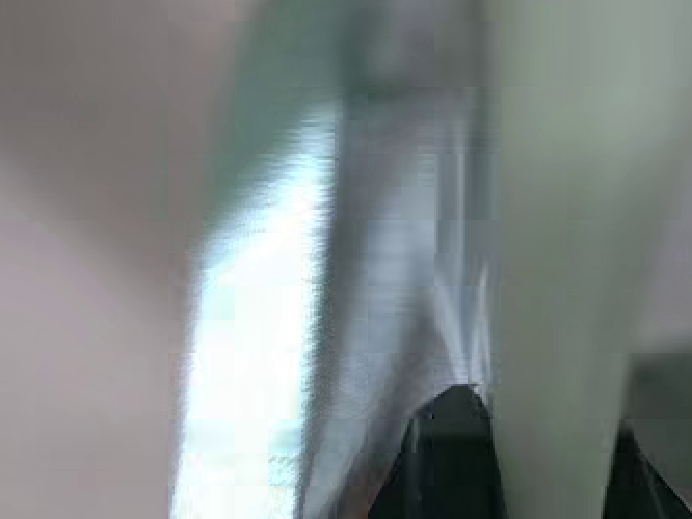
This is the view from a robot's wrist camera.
Relative to the camera, the spot at pixel (549, 466) sits at a depth of 6.7 cm.
The spot at pixel (555, 378) sits 7.0 cm from the camera.
The depth at the spot at pixel (611, 461) is 6.7 cm.
The z-distance from the camera to the spot at pixel (589, 418) is 6.8 cm.
The camera sees the spot at pixel (416, 463) at a depth of 6.9 cm.
